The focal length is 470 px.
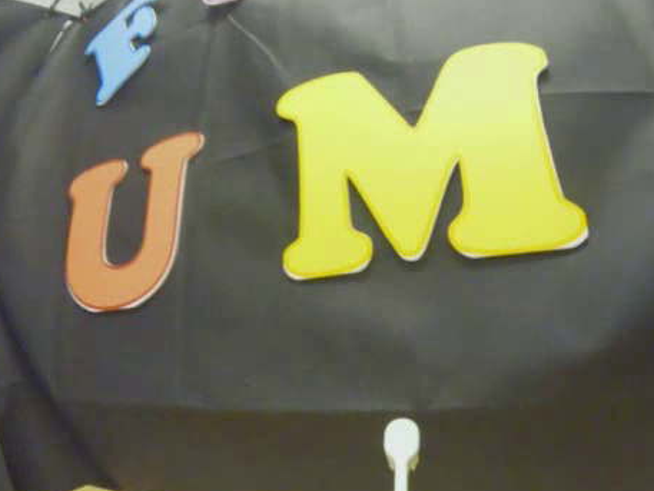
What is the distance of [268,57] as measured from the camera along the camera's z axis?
676 millimetres

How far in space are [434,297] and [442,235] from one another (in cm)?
7.8

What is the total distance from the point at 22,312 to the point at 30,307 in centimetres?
3.0

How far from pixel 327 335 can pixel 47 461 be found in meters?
0.661

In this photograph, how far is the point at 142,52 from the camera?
0.833 m

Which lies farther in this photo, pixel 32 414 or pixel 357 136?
pixel 32 414

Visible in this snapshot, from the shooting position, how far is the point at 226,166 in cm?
64.7

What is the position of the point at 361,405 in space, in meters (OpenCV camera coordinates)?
(0.035, 0.199, 0.474)

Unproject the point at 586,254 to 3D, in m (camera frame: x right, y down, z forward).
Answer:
(0.262, 0.000, 0.415)

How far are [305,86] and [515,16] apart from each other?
31.4 centimetres

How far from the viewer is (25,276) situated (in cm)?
76.3

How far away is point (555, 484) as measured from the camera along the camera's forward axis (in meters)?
0.379

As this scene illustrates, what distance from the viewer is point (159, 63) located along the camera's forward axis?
2.601 feet

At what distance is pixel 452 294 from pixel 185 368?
0.365m

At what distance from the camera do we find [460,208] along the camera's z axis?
0.489 meters

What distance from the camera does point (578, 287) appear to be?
1.347 ft

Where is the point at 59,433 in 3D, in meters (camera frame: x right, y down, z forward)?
(-0.508, 0.346, 0.666)

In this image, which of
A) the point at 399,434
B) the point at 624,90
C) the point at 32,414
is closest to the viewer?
the point at 399,434

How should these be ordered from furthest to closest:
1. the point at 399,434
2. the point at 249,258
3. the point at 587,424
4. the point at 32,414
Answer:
the point at 32,414 → the point at 249,258 → the point at 587,424 → the point at 399,434

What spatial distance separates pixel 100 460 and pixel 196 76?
0.748 m

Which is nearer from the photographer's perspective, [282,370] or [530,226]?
[530,226]

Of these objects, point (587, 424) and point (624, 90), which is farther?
point (624, 90)

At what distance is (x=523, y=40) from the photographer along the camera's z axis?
509 mm
